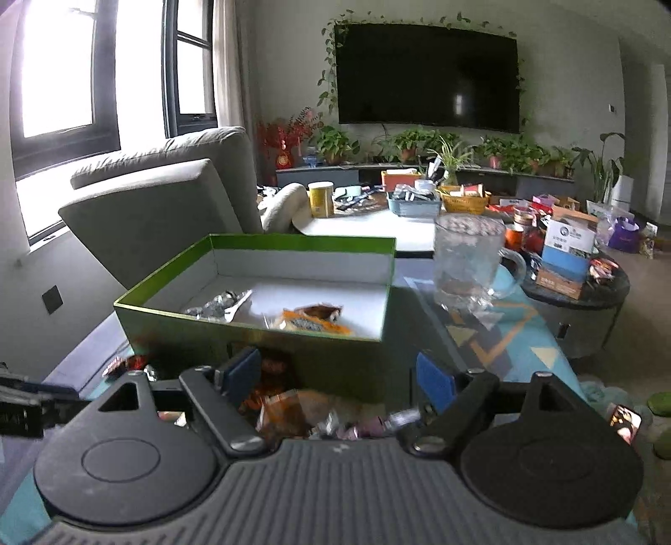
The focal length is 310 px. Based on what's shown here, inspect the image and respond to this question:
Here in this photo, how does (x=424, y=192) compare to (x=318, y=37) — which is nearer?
(x=424, y=192)

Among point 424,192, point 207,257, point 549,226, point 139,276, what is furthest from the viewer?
point 424,192

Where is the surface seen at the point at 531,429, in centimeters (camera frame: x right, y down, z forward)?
(4.2, 3.3, 5.3)

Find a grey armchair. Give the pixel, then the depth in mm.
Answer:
[168,201], 609 mm

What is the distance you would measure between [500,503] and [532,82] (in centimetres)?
313.9

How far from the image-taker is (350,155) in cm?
242.7

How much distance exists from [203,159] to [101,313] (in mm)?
1032

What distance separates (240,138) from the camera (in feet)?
2.192

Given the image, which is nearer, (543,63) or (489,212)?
(489,212)

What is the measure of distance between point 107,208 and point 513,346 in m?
0.879

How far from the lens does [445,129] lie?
231.5 centimetres

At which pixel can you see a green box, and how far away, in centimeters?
[256,331], 23.0 centimeters

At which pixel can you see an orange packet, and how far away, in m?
(285, 413), 0.192 m

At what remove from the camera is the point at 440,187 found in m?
1.141

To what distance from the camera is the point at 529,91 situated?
2.016 metres

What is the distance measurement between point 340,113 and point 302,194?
1.563m

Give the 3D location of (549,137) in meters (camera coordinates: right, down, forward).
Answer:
(1.948, -1.305, 2.174)

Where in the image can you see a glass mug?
(470, 264)

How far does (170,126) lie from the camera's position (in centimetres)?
164.3

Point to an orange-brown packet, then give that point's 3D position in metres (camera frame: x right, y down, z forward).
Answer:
[310, 320], at (-0.024, 0.037, 0.273)

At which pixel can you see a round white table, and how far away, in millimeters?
[378,222], 997 millimeters

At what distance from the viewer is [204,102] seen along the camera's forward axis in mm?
2049

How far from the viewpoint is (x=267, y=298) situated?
1.326 feet
